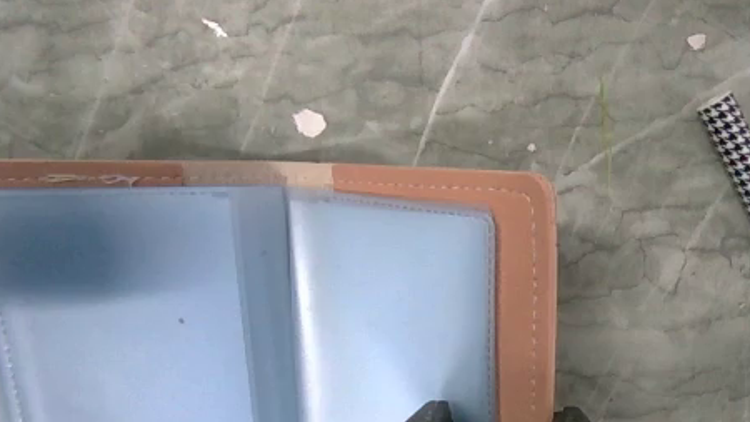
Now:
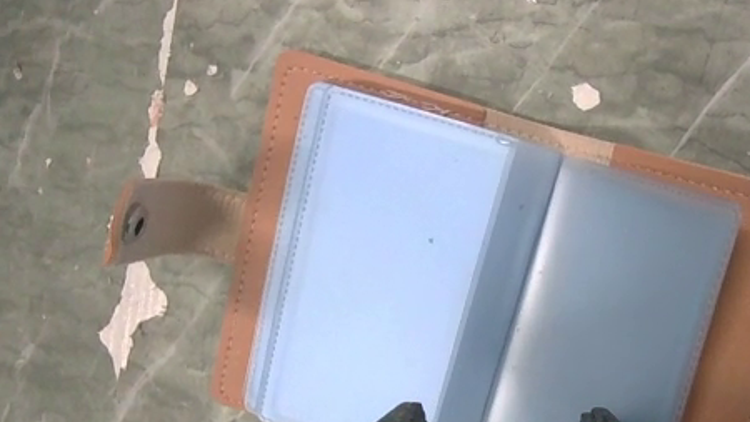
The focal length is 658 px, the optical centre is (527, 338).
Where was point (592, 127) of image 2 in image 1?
[326, 152]
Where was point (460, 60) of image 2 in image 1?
[168, 114]
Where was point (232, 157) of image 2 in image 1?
out of view
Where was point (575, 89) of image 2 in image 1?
[297, 117]
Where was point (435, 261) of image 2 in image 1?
[198, 332]
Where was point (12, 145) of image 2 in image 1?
out of view
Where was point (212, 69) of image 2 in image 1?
out of view
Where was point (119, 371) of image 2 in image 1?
out of view
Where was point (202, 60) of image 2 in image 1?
out of view
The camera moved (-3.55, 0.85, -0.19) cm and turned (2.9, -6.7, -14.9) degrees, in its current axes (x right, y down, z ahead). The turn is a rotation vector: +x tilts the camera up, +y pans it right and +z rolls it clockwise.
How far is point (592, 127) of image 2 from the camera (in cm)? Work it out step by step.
In image 1: (326, 152)
Lens distortion: small
Without the rotation = (326, 152) rotated by (-2.9, 6.7, 14.9) degrees = (457, 157)
Shift in x = 457 - 592 = -135 px
Pixels from centre = 457 - 527 = -70 px
Depth = (focal length · move right - pixels from centre · move ahead) / shift = (658 · (-3.55) - (-70) · (-0.19)) / (-135) = (-2335.9 - 13.3) / (-135) = -2349.2 / (-135) = 17.4 cm
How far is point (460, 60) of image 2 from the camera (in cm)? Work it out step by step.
In image 1: (168, 114)
Lens distortion: small
Without the rotation = (168, 114) rotated by (-2.9, 6.7, 14.9) degrees = (326, 91)
Shift in x = 326 - 460 = -134 px
Pixels from centre = 326 - 527 = -201 px
Depth = (focal length · move right - pixels from centre · move ahead) / shift = (658 · (-3.55) - (-201) · (-0.19)) / (-134) = (-2335.9 - 38.19) / (-134) = -2374.09 / (-134) = 17.7 cm
